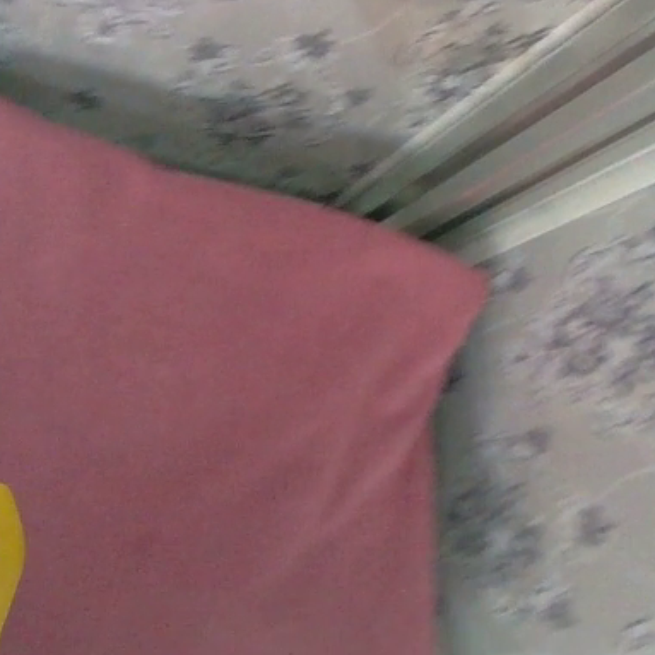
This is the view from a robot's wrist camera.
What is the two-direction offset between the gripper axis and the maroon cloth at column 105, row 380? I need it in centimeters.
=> left by 7.3, then down by 4.5
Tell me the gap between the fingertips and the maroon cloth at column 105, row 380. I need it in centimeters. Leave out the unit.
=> 12.8
